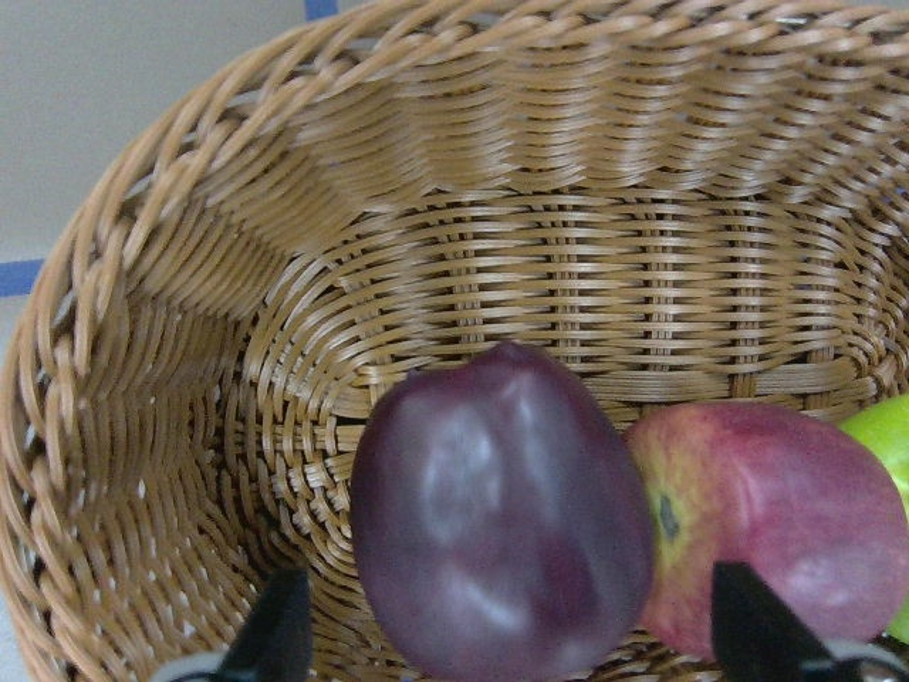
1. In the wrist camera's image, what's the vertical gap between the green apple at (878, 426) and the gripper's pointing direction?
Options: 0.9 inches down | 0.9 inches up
0.9 inches up
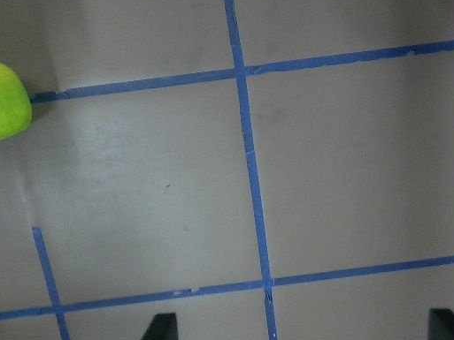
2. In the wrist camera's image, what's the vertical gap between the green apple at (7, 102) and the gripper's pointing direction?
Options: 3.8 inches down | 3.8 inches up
3.8 inches up
